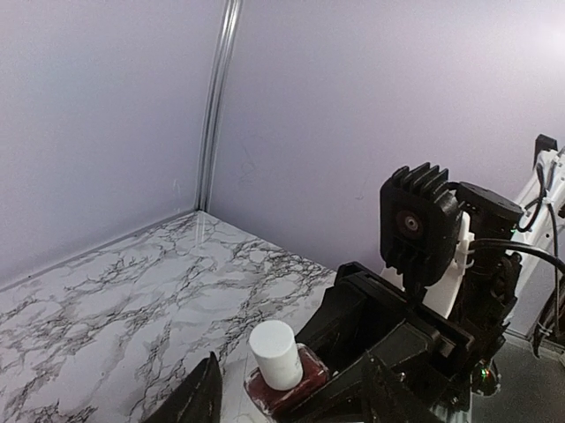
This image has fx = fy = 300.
Looking through the camera, point (415, 92) is about 0.551 metres away.
As for point (109, 393) and the cap at (274, 352), the farther away is point (109, 393).
Point (66, 325) lies at roughly 0.370 metres from the camera.
Looking at point (102, 15) and point (447, 251), what sits nearer the lens is point (447, 251).
Along the camera's viewing axis, point (516, 224) is 0.172 metres out.
Seen from the camera, point (89, 408) lies at a depth of 0.269 metres.
In the real scene, the cap at (274, 352) and point (516, 224) are separated by 0.191 metres, point to point.
